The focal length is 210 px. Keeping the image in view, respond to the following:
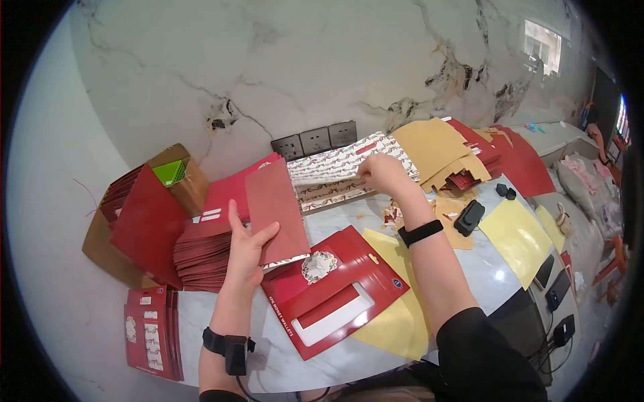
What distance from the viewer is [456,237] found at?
38.2 centimetres

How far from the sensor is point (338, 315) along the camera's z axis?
329mm

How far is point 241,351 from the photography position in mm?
208

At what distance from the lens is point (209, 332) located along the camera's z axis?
0.236 metres

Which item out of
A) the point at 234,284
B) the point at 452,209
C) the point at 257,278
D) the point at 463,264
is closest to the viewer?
the point at 234,284

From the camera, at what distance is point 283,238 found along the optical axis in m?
0.339

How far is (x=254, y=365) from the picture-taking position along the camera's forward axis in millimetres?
279

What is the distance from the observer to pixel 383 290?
34.3 cm

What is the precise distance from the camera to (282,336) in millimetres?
316

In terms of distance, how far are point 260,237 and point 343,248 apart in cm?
17.4

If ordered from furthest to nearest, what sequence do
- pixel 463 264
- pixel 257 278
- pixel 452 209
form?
1. pixel 452 209
2. pixel 463 264
3. pixel 257 278

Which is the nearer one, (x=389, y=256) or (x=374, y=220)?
(x=389, y=256)

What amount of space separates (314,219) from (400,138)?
1.199 ft

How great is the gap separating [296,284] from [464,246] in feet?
1.209

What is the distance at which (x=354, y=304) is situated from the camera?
1.111ft

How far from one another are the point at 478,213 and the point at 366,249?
29.4 centimetres

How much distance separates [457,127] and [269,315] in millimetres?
765

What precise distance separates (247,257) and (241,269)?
21 millimetres

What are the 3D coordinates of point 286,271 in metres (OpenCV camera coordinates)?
(-0.068, 0.147, 0.387)

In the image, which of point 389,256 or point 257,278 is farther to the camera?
point 389,256

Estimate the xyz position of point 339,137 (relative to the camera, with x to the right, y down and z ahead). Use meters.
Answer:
(0.054, -0.182, 0.605)

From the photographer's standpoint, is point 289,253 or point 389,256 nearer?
point 289,253

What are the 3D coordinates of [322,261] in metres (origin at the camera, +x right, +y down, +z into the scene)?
(0.002, 0.125, 0.390)
